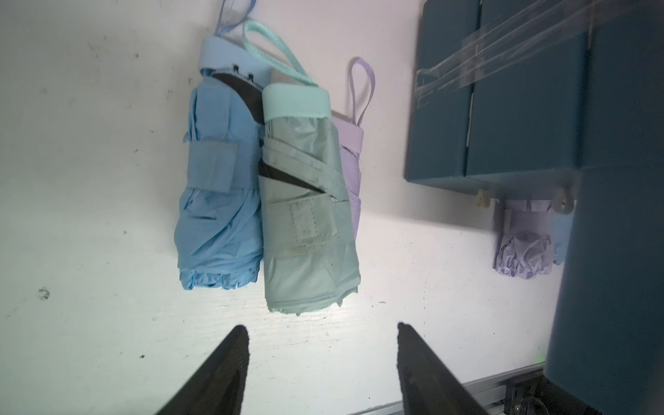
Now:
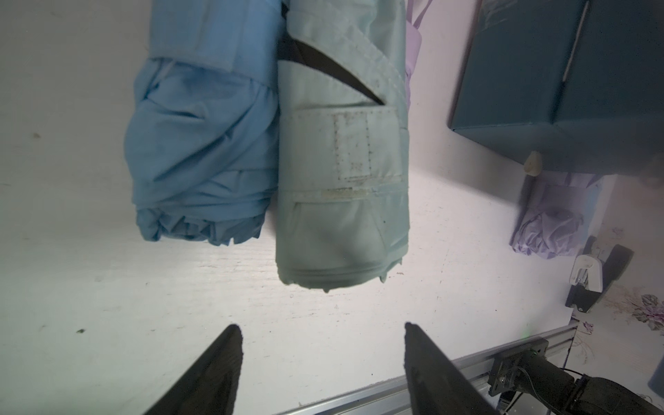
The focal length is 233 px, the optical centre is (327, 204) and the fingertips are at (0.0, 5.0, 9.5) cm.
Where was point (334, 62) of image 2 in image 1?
[287, 174]
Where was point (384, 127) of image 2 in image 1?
[323, 206]
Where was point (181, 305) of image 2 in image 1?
[206, 336]
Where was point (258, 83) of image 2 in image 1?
[246, 189]
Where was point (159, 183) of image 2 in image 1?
[193, 256]
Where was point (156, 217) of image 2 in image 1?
[191, 275]
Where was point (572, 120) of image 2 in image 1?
[476, 175]
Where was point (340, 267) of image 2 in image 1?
[304, 297]
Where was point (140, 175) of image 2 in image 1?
[183, 252]
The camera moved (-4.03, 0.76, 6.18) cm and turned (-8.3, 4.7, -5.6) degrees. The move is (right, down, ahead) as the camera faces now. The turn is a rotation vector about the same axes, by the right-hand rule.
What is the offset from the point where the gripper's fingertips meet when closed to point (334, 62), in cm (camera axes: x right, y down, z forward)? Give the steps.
Match in image 1: (287, 174)
Lens distortion: small, but non-square pixels can throw off triangulation
Depth ≈ 9.5 cm
Right of the camera ≈ 0.3 cm
Down from the camera ≈ -5.4 cm
Offset = (right, down, depth) - fingertips = (0.3, -5.4, 9.5) - (0.0, 5.0, 9.5) = (0.3, -10.4, 0.0) cm
Would closing now pinch that exact spot? no
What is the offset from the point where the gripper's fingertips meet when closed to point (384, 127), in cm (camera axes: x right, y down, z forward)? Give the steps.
Match in image 1: (323, 206)
Lens distortion: small
Without the rotation = (323, 206) rotated by (8.3, -4.7, 5.6) degrees = (305, 171)
Parallax in x = 305 - 384 = -79 px
Pixels from centre = 305 - 327 = -22 px
Depth = (focal length · move right - pixels from centre · move ahead) / parallax = (233 · (-4.03) - (-22) · 6.18) / (-79) = (-938.99 - (-135.96)) / (-79) = -803.03 / (-79) = 10.2 cm
Right of the camera ≈ 2.5 cm
Down from the camera ≈ -3.2 cm
Offset = (right, down, depth) - fingertips = (2.5, -3.2, 10.2) - (0.0, 5.0, 9.5) = (2.5, -8.2, 0.7) cm
Would closing now pinch that exact spot? no
